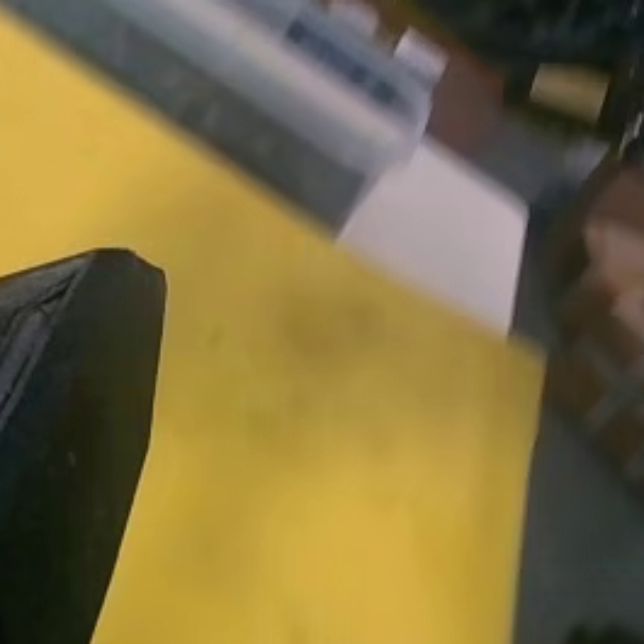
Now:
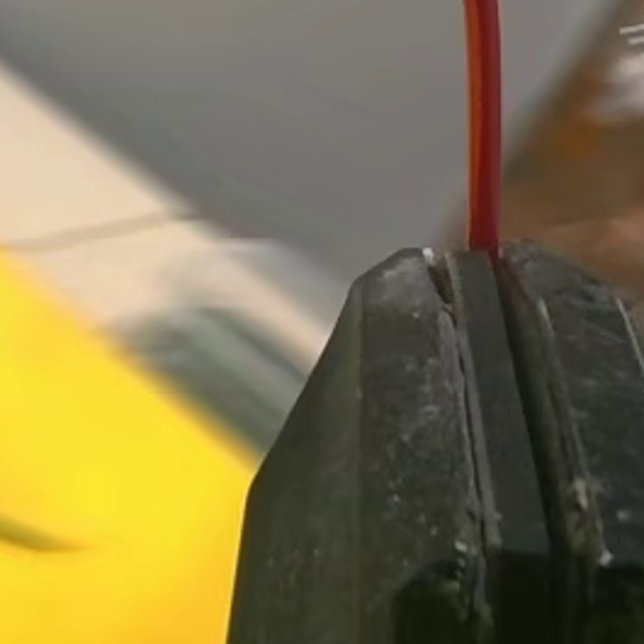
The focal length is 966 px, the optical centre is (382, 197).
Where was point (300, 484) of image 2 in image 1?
on the gripper
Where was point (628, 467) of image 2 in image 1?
on the gripper
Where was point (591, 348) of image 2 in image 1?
on the gripper
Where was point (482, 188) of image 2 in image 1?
moved
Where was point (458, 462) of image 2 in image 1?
on the gripper
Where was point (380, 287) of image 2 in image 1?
on the gripper
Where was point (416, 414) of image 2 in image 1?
on the gripper
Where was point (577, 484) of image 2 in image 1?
on the gripper
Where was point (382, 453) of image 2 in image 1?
on the gripper
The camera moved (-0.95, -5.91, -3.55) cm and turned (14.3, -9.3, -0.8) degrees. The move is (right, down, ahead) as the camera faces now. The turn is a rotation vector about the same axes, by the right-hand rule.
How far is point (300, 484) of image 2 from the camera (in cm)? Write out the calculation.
Match in image 1: it moves with the camera, so can't triangulate
Depth by eye ~ 6.3 cm
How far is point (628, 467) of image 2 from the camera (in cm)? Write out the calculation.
Match in image 1: it moves with the camera, so can't triangulate
Depth by eye ~ 6.1 cm
